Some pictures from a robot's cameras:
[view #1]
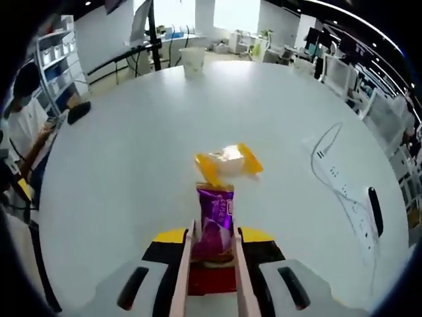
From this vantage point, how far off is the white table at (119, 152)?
about 188 millimetres
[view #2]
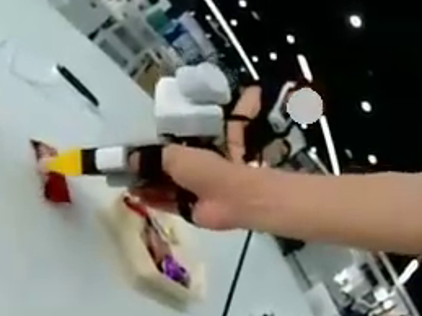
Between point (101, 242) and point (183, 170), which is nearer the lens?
point (183, 170)
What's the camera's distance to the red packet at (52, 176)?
about 366 millimetres
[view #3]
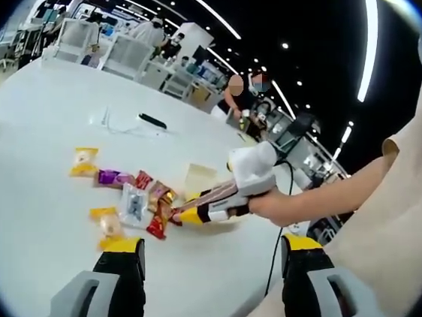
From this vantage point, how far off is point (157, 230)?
about 248 millimetres
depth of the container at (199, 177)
about 479 millimetres
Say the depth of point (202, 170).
about 488 millimetres
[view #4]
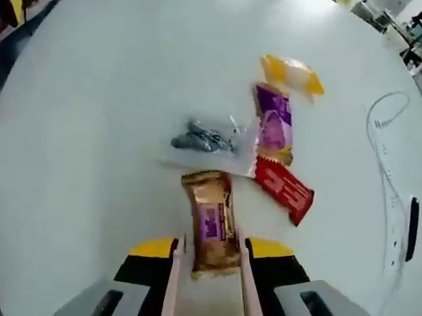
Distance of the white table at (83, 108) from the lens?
about 154 millimetres
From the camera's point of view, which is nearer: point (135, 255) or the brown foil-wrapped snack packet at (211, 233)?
point (135, 255)
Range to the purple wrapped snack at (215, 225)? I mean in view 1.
about 122 millimetres
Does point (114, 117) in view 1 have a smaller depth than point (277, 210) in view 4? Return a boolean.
false
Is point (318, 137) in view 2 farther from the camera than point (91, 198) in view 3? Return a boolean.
true
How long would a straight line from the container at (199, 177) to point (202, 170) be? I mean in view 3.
about 23 millimetres
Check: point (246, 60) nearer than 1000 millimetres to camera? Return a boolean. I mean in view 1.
false
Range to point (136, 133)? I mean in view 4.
about 157 millimetres
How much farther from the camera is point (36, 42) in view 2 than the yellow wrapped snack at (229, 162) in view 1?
471 millimetres
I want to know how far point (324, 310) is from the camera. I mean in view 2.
about 4783 millimetres
